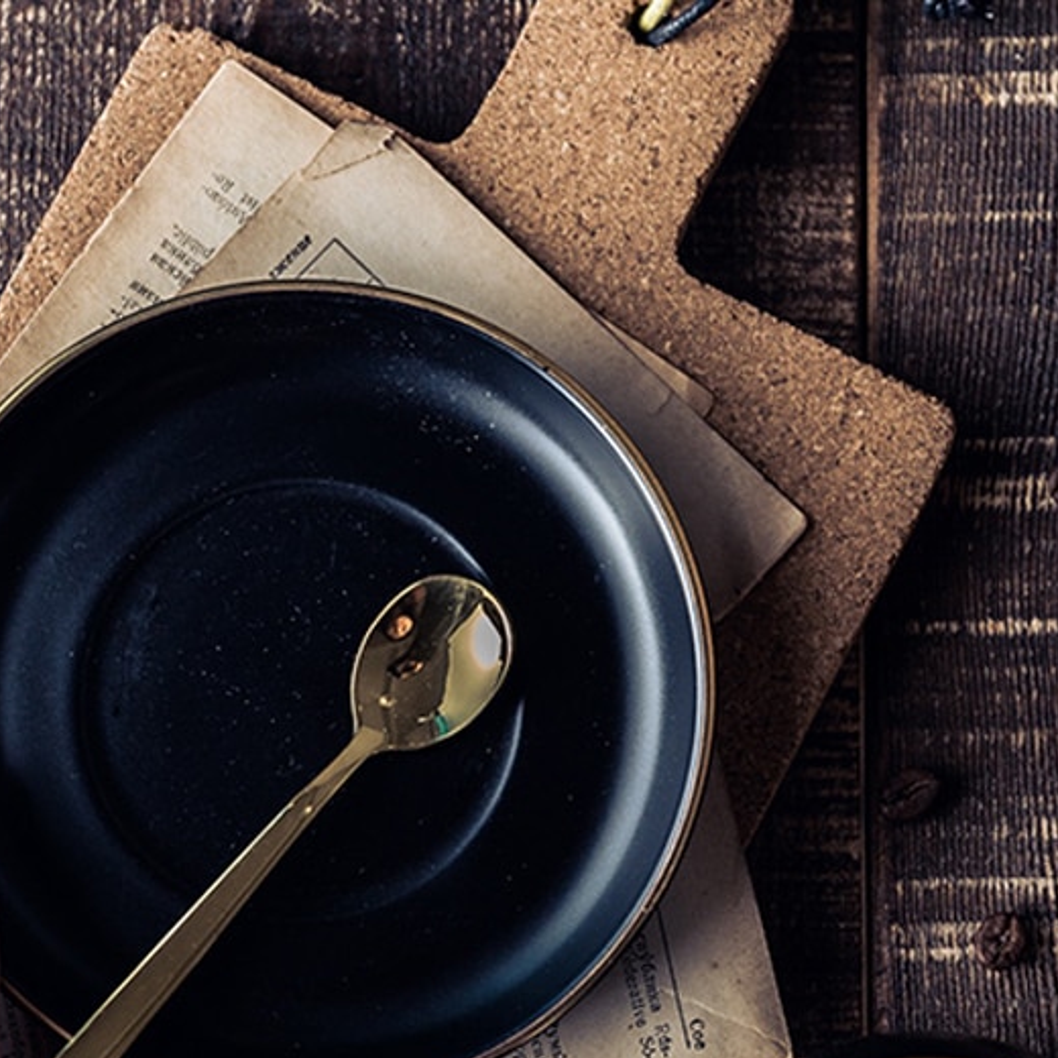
[request] For the black ceramic plate, is its width over 0.3 m? Answer yes or no.
[reply] no
[request] please estimate depth for the black ceramic plate
Give it in m. Round it. Reply in plain English.
[reply] The distance between the lens and the black ceramic plate is 0.55 m.
